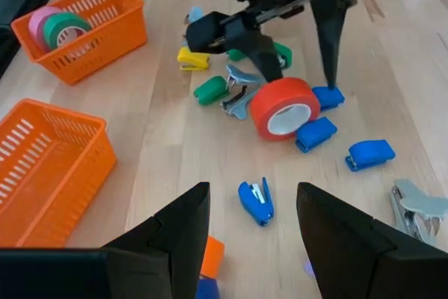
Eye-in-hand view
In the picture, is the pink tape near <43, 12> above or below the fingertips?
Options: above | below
above
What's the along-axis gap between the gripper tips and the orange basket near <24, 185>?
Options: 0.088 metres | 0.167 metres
0.167 metres
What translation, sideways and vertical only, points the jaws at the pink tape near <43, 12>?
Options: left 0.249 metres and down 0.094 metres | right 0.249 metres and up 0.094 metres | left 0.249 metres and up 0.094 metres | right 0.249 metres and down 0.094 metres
left 0.249 metres and up 0.094 metres
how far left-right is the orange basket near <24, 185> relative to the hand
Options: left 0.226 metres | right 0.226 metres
left 0.226 metres
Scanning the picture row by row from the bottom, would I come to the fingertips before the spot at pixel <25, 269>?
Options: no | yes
no
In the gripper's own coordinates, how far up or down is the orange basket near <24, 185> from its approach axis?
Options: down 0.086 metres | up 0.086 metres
down 0.086 metres
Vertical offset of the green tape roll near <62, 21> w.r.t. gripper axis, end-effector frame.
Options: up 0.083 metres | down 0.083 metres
up 0.083 metres
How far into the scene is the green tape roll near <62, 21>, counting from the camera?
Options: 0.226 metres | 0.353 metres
0.353 metres
